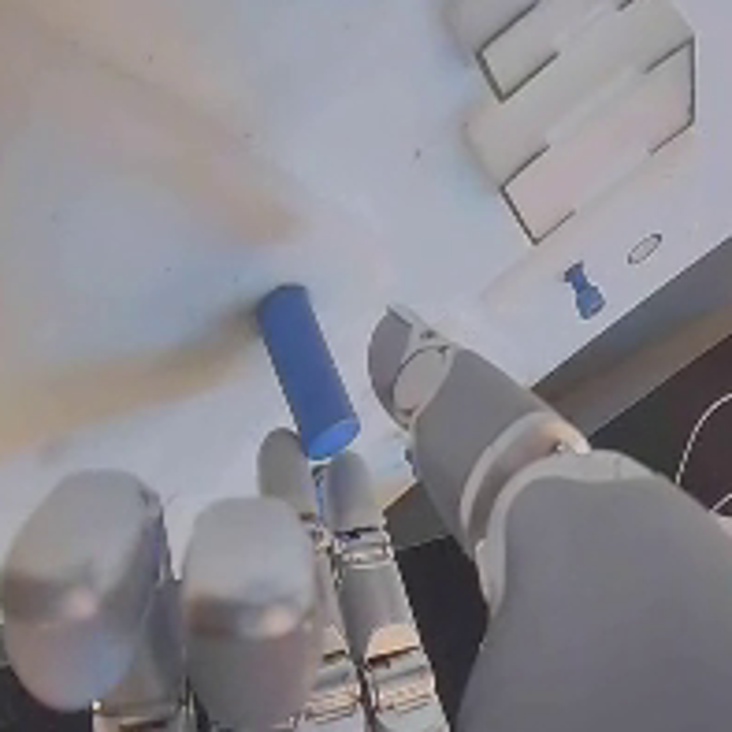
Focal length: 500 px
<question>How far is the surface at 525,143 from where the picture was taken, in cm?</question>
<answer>roughly 13.5 cm</answer>
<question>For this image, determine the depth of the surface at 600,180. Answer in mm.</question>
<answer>roughly 157 mm</answer>
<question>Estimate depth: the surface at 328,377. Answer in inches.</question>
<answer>roughly 5.5 in</answer>
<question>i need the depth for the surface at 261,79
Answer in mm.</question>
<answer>roughly 111 mm</answer>
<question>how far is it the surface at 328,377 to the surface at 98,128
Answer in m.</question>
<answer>roughly 0.075 m</answer>
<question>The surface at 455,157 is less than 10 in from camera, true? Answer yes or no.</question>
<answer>yes</answer>
